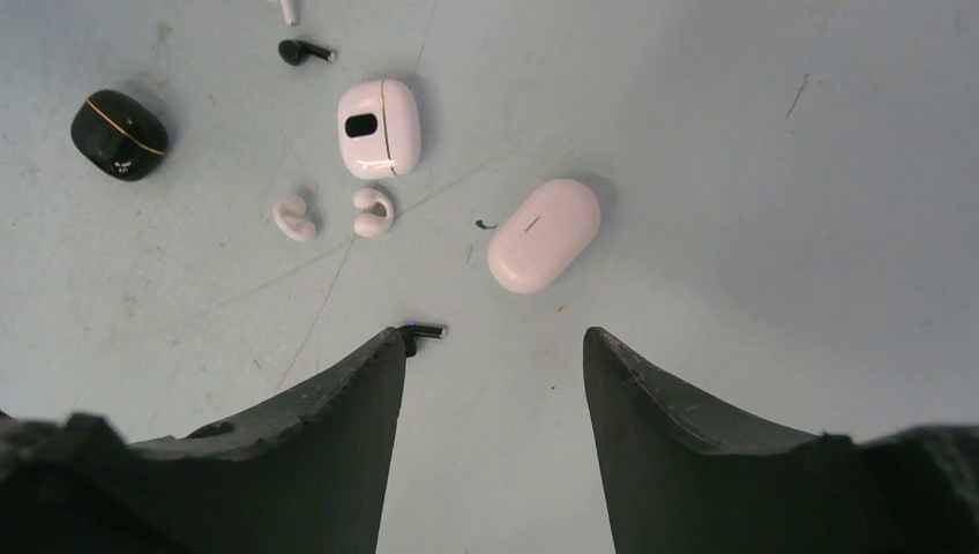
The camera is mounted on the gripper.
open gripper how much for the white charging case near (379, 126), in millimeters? 44
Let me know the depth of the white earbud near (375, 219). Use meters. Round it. 0.28
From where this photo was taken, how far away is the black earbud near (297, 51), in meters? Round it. 0.28
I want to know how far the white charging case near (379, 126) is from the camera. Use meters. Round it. 0.26
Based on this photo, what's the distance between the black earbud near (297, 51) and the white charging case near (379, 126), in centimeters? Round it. 8
